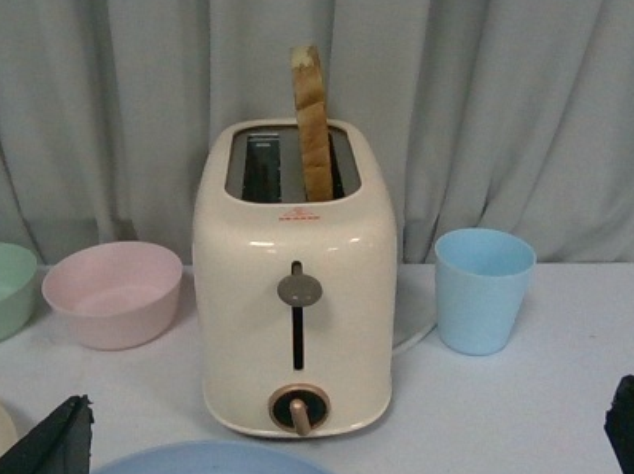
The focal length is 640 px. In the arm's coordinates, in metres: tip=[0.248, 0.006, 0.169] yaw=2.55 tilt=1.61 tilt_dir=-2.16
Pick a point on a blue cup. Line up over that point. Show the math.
Blue cup: pixel (483, 301)
Going straight down, the gripper lands: below the image
Error right in the image ~ 0.141 m
Error up in the image ~ 0.325 m
Image right, in the arm's axes = (cos(yaw), sin(yaw)) = (cos(2.55), sin(2.55)) = (-0.830, 0.558)
Image up, in the arm's axes = (-sin(yaw), cos(yaw)) = (-0.558, -0.830)
Move = error right * image right + error up * image up = 0.141 * (-0.830, 0.558) + 0.325 * (-0.558, -0.830) = (-0.298, -0.191) m
Goal = tip + move = (0.248, 0.006) + (-0.298, -0.191) = (-0.050, -0.185) m
Distance to move = sqrt((-0.298)**2 + (-0.191)**2) = 0.354 m
Already lined up (within 0.02 m)? 0.354 >= 0.02, so no
